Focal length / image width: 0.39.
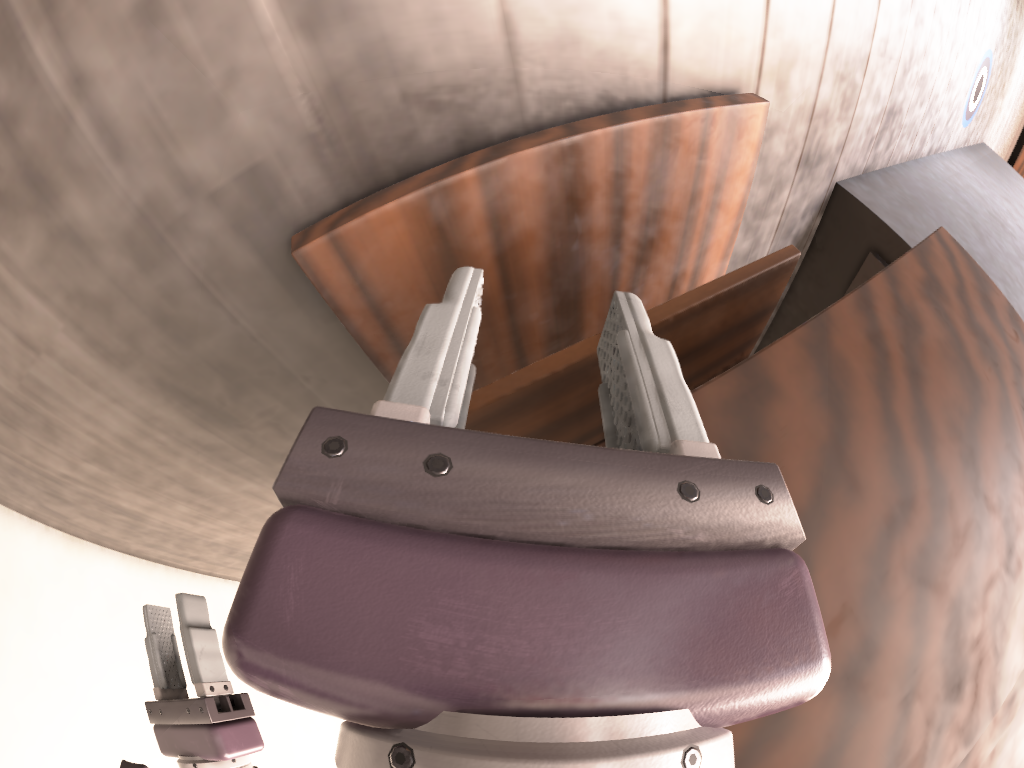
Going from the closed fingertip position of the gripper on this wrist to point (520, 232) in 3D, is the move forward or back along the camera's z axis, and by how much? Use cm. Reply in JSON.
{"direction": "forward", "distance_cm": 15.7}

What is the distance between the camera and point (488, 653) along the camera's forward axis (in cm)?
4.1

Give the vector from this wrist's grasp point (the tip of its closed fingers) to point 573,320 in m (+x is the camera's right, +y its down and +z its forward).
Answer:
(0.055, -0.042, 0.282)

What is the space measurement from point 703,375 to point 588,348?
0.584ft

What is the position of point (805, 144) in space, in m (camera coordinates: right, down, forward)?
(0.407, -0.332, 0.383)

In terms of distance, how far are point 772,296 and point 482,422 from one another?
0.255 meters

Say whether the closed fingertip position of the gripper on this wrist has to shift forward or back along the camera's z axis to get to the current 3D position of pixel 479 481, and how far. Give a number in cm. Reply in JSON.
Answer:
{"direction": "back", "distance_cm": 8.9}

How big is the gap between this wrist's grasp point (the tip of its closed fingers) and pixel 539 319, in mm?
259

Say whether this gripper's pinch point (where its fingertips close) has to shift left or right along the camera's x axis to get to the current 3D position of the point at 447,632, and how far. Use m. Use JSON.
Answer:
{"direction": "left", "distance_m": 0.020}

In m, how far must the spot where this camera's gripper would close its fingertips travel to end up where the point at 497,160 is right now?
0.160

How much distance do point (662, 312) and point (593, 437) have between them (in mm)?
142

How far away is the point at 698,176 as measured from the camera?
32.6 cm

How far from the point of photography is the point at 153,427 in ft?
1.038

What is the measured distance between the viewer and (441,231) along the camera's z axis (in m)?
0.276

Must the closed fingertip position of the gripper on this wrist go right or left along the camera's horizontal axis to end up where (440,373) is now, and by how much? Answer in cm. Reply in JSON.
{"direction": "left", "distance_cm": 2.9}

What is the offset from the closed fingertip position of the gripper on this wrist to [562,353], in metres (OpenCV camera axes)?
(0.017, 0.010, 0.080)

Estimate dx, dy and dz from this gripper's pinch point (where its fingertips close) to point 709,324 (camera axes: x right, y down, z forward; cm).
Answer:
(13.1, -1.5, 11.5)

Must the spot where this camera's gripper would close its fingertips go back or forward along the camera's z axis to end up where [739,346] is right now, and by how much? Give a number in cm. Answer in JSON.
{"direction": "forward", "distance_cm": 18.2}

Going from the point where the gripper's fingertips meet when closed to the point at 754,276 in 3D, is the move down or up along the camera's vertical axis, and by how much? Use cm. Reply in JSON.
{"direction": "up", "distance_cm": 4.7}

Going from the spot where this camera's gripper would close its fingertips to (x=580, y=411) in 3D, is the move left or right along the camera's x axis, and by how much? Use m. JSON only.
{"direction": "right", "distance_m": 0.037}
